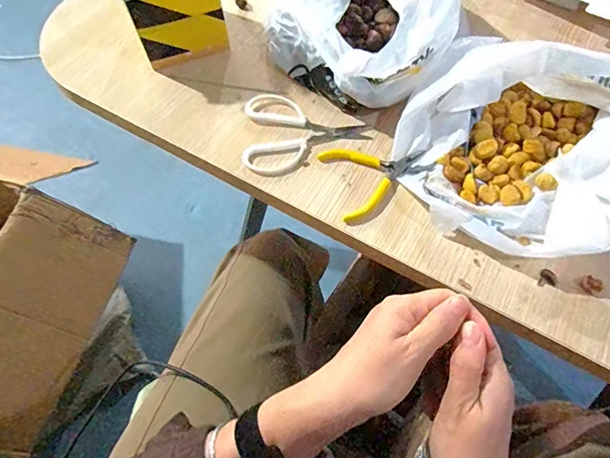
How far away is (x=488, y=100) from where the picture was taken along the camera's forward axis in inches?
17.39

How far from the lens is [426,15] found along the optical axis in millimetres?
444

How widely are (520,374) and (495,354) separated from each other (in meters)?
0.34

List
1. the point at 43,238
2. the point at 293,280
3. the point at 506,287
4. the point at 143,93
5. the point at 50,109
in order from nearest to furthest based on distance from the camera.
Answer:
the point at 506,287 → the point at 143,93 → the point at 293,280 → the point at 43,238 → the point at 50,109

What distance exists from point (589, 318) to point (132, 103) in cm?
53.1

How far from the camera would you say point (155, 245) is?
1.36m

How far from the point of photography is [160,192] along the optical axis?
56.07 inches

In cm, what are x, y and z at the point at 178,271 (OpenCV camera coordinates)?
(-37.4, 12.5, 137.9)

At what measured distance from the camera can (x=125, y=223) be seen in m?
1.39

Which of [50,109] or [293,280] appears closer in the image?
[293,280]

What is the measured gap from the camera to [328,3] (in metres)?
0.50

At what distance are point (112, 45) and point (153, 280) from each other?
0.91 meters

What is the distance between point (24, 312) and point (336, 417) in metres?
0.76

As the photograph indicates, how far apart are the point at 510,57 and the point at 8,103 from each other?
1.74 m

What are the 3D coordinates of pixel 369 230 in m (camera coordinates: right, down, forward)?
(0.066, 0.001, 0.436)

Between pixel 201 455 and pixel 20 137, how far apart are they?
62.94 inches

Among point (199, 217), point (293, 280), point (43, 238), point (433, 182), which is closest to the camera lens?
point (433, 182)

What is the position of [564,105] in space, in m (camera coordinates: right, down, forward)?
(0.290, -0.138, 0.471)

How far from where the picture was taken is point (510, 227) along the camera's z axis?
0.41 meters

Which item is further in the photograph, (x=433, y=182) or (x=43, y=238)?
(x=43, y=238)

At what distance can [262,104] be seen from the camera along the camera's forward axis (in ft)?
1.70

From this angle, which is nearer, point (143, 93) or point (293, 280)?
point (143, 93)

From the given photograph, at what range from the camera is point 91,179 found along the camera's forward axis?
145.9cm
